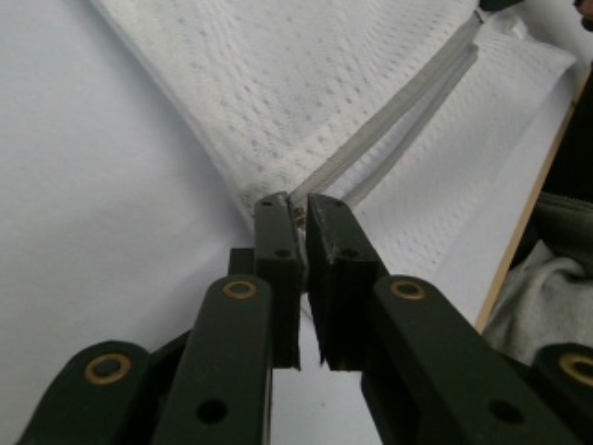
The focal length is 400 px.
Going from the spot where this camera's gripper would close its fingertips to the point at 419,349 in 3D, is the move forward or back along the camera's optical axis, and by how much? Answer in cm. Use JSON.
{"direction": "back", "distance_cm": 5.3}

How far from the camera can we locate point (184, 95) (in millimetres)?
132

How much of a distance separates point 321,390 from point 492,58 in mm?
238

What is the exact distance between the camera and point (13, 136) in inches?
3.91

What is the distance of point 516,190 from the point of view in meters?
0.27

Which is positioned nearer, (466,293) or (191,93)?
(191,93)

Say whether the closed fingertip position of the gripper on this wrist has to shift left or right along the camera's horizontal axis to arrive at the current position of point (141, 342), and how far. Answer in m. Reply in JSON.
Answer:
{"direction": "left", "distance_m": 0.043}

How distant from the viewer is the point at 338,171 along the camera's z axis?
0.17 m

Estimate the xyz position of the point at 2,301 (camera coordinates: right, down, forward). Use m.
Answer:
(-0.073, 0.020, 0.092)

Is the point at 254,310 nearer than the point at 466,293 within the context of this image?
Yes

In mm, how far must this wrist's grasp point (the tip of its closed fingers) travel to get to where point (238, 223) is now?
27

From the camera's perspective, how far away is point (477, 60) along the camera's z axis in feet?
0.86

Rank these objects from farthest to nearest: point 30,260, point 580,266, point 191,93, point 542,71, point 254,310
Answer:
point 580,266, point 542,71, point 191,93, point 30,260, point 254,310

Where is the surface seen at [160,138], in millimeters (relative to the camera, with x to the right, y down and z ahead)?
(-44, -27, 125)

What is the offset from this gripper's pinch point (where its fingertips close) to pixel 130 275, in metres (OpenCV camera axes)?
(-0.047, 0.013, 0.001)

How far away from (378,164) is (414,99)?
1.97 inches

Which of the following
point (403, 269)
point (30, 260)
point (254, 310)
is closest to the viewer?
point (254, 310)

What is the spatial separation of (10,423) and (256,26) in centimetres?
15.4

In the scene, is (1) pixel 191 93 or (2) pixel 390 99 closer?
(1) pixel 191 93

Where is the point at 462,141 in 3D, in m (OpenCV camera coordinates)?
(0.092, -0.045, 0.236)

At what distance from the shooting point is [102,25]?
4.72 inches

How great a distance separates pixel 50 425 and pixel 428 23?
264 millimetres

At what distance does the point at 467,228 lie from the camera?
23.0 cm

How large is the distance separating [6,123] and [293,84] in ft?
0.35

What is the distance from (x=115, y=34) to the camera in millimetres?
122

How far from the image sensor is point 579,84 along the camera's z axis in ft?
1.25

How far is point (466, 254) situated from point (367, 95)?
0.331ft
